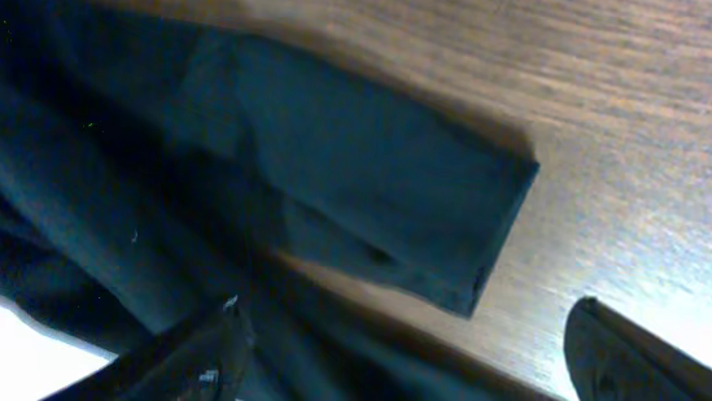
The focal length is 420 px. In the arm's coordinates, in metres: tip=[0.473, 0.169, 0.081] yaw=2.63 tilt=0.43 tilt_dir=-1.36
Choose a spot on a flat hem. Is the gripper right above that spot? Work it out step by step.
Flat hem: pixel (493, 232)
Going straight down, the gripper lands at: (459, 237)
Error right in the picture ≈ 0.012 m
Error up in the picture ≈ 0.002 m
Picture right, in the arm's axes = (cos(yaw), sin(yaw)) = (cos(2.63), sin(2.63)) = (-0.872, 0.490)
Picture up, in the arm's axes = (-sin(yaw), cos(yaw)) = (-0.490, -0.872)
Move = error right × picture right + error up × picture up = 0.012 × (-0.872, 0.490) + 0.002 × (-0.490, -0.872) = (-0.011, 0.004) m
New position = tip + move = (0.473, 0.169) + (-0.011, 0.004) = (0.462, 0.173) m
Distance to move = √((-0.011)² + 0.004²) = 0.012 m
Lined up (within 0.02 m)? 0.012 < 0.02, so yes
